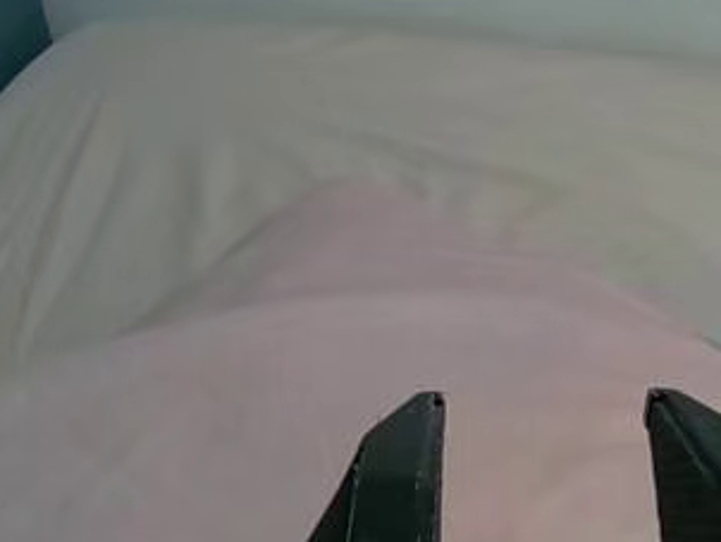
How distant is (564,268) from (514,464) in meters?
0.14

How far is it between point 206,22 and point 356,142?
23.2 cm

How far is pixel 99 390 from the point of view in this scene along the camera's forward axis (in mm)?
379

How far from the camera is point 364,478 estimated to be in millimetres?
89

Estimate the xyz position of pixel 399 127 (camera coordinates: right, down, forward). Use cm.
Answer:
(3.4, -11.8, 80.5)

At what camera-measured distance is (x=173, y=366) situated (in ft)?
1.24

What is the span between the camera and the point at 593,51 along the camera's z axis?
90.0 centimetres

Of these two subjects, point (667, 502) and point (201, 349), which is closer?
point (667, 502)

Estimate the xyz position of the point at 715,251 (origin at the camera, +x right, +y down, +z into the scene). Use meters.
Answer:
(0.266, -0.014, 0.704)

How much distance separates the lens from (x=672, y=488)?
0.10 meters

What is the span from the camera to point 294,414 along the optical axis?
0.35 m

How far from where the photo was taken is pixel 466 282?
41.5 centimetres

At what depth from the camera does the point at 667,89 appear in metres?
0.85

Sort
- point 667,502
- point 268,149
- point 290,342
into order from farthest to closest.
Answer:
point 268,149
point 290,342
point 667,502

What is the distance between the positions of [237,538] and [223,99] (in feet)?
1.88

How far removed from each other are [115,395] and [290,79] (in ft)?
1.74

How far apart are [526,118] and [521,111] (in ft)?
0.04

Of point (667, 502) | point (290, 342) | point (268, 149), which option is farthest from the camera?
point (268, 149)

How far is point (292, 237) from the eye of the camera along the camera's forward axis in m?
0.47

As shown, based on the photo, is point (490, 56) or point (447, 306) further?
point (490, 56)

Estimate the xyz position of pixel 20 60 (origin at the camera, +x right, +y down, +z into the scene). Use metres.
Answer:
(-0.299, -0.185, 0.892)

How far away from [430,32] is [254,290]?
0.56 metres
